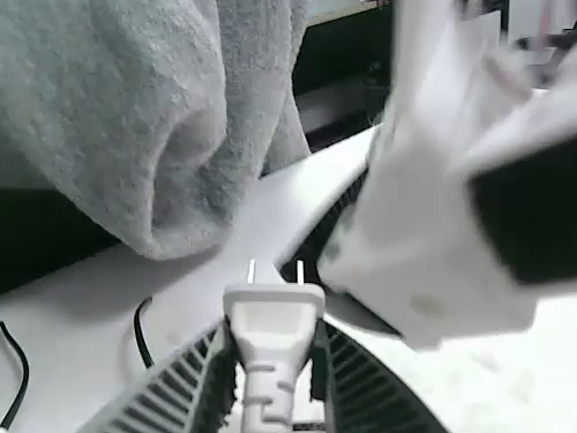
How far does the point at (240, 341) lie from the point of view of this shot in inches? 4.7
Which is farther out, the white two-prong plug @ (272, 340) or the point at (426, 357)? point at (426, 357)
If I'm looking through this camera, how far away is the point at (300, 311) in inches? 4.9
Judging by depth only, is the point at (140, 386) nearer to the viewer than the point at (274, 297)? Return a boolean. true
